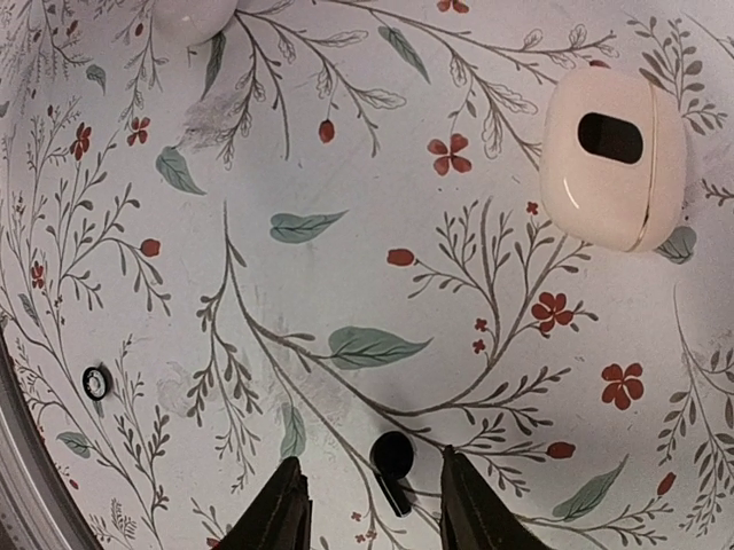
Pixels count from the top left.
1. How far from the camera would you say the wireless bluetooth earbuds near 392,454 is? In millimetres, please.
117 mm
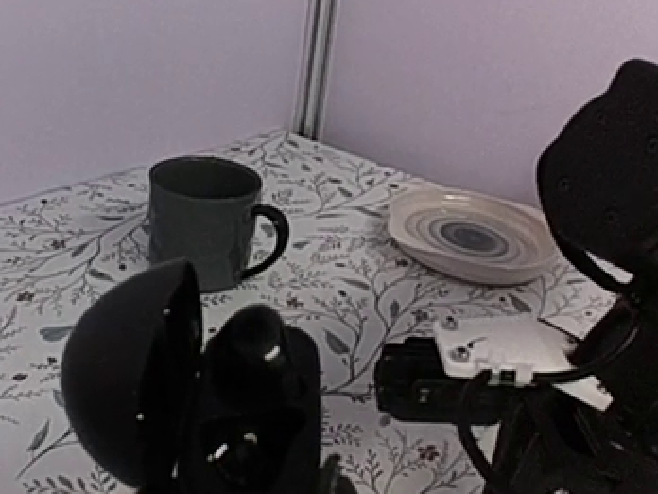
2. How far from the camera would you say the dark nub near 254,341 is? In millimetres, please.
100 mm
